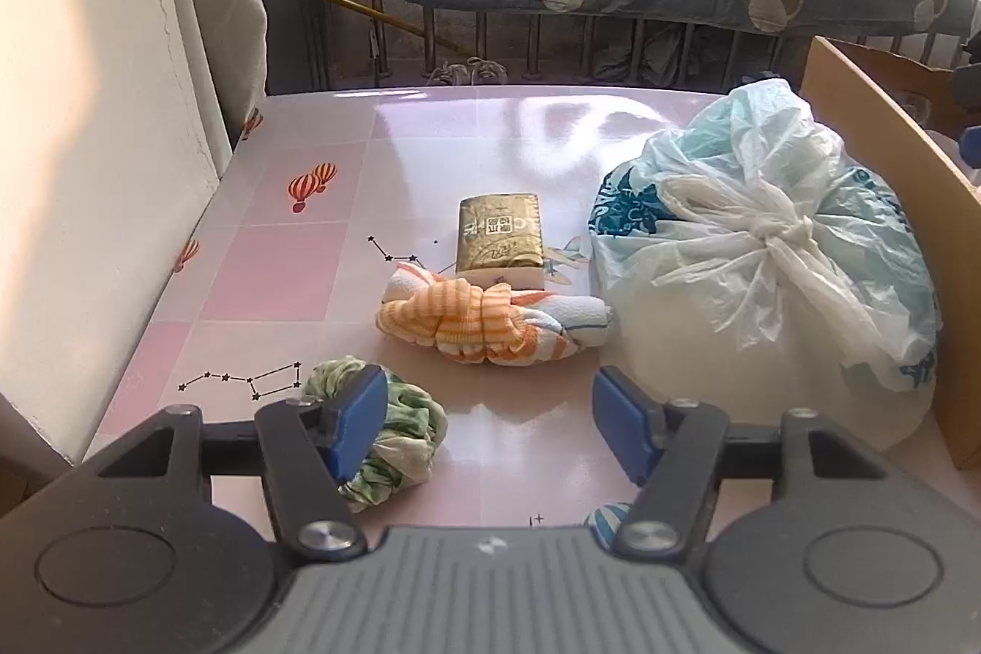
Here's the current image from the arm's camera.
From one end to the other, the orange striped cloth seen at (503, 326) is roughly 122 millimeters.
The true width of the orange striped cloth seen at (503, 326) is 44 millimeters.
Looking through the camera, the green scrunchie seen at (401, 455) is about 226 millimeters away.
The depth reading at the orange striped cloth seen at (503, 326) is 286 millimeters.
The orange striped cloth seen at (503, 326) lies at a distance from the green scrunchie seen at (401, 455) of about 90 millimeters.
